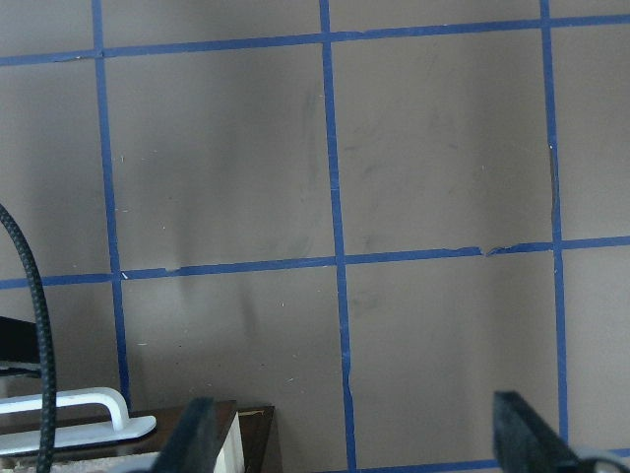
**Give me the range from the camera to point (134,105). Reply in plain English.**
487 mm, roughly.

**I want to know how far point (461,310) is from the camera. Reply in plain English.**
Roughly 500 mm from the viewpoint.

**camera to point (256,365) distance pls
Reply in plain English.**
500 mm or so.

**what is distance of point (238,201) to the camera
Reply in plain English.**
Somewhere near 493 mm.

